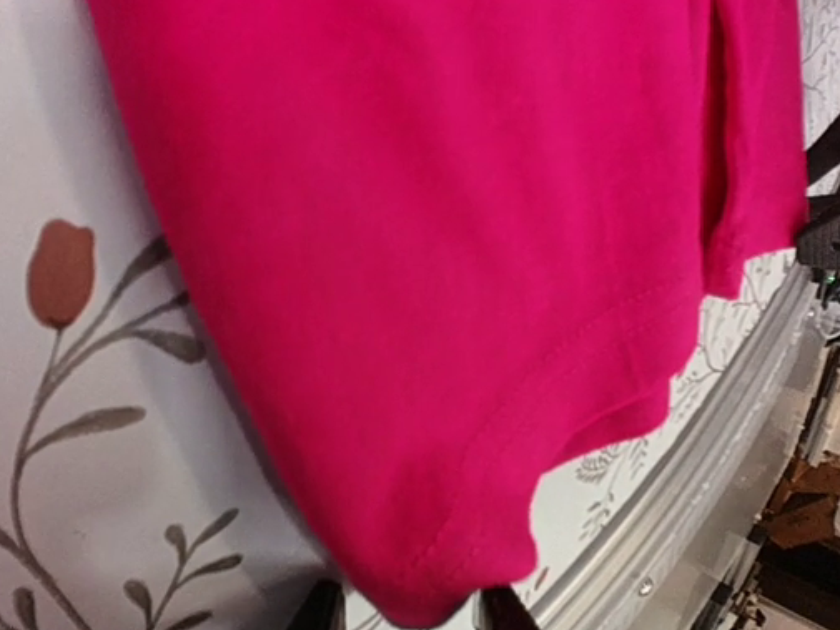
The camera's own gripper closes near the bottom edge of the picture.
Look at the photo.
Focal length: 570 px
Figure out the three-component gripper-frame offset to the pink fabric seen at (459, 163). right 0.7 cm, then up 7.3 cm, then forward 1.5 cm
